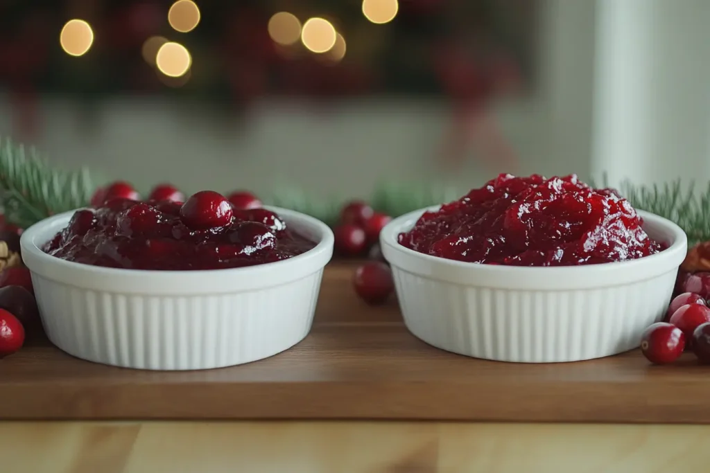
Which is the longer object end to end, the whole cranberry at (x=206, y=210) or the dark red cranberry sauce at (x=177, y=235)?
the dark red cranberry sauce
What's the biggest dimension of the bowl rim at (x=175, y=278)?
~94 millimeters
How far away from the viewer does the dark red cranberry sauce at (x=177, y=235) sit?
~415 millimeters
